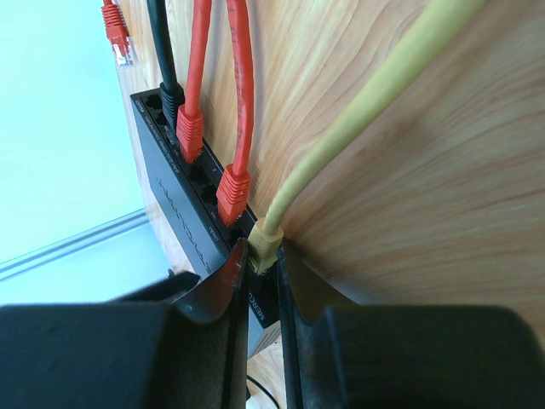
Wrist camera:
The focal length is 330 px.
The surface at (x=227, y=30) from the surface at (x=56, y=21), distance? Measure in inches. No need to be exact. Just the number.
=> 11
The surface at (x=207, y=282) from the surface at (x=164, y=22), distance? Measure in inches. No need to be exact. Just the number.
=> 4
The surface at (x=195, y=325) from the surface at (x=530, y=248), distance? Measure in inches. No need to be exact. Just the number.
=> 2
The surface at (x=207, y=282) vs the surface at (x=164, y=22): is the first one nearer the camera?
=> yes
